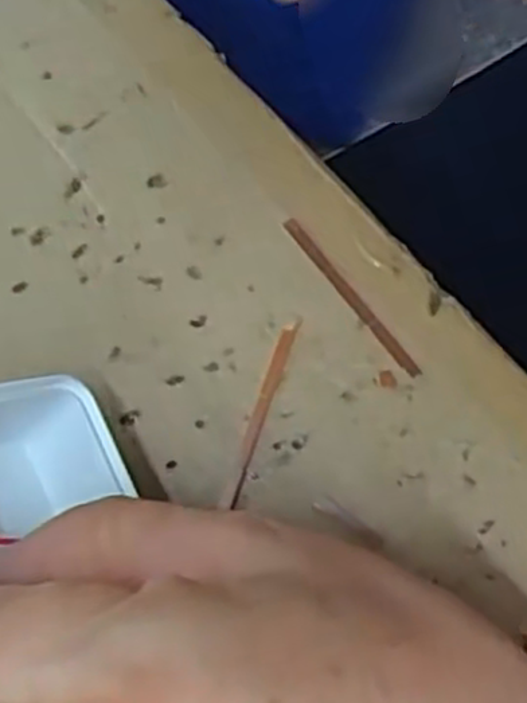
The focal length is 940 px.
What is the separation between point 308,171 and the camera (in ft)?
0.728

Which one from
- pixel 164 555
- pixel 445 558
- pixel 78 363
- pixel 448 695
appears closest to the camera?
pixel 448 695

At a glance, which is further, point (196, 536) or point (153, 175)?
point (153, 175)

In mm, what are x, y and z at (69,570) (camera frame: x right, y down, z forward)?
(-31, 35, 155)

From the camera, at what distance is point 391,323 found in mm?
209

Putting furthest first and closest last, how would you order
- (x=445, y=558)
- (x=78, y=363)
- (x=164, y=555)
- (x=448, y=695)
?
(x=78, y=363)
(x=445, y=558)
(x=164, y=555)
(x=448, y=695)

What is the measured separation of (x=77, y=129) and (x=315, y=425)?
0.094 metres

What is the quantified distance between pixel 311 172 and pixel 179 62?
4.5cm

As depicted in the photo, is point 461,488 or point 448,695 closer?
point 448,695

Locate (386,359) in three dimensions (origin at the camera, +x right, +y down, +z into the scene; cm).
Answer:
(2.7, 0.2, 20.8)

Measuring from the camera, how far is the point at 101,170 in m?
0.228

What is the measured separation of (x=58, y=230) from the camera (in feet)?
0.742

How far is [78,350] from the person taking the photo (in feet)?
0.718

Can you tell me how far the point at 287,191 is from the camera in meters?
0.221

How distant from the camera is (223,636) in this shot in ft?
0.386

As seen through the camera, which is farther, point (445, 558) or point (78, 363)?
point (78, 363)

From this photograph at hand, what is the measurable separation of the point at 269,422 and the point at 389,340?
3.2 centimetres

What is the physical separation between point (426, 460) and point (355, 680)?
0.284ft

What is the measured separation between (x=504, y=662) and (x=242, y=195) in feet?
0.410

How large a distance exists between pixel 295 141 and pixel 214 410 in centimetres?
6.8

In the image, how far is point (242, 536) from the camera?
0.149 metres

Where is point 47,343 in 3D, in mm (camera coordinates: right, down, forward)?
(-49, -2, 220)

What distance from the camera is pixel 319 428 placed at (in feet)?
0.678
